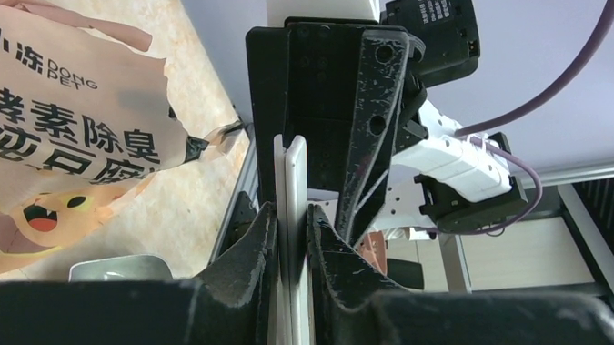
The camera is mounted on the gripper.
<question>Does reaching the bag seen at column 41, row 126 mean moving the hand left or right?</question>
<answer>left</answer>
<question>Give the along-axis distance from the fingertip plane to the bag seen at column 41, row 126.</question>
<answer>5.3 centimetres</answer>
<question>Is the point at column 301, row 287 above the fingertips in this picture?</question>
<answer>no</answer>
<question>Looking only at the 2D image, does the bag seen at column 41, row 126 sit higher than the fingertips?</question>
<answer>yes</answer>
